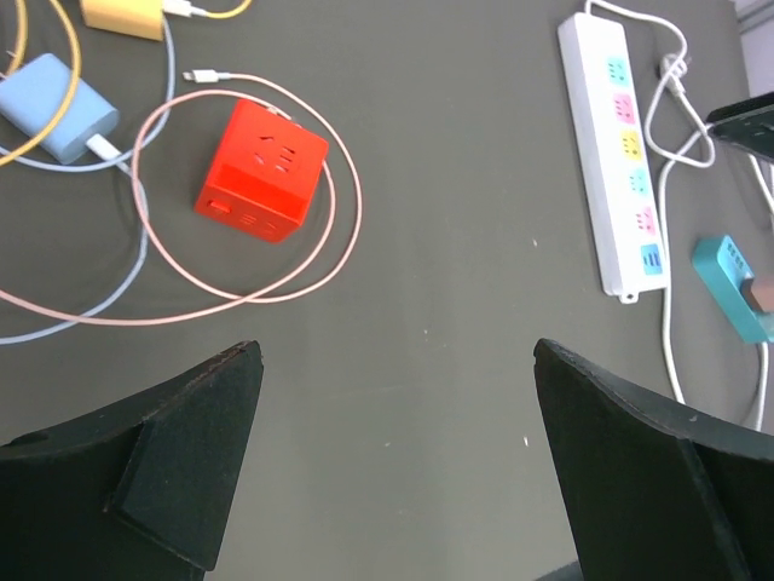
**How wide does the red cube plug at (x=267, y=164) measure?**
To fit around the red cube plug at (x=267, y=164), the fingers should spread 59mm.

**Which one is closer to the lens, the red cube plug at (x=267, y=164) or the socket strip at (x=595, y=53), in this image?**
Comparing how far the red cube plug at (x=267, y=164) and the socket strip at (x=595, y=53) are from the camera, the nearer is the red cube plug.

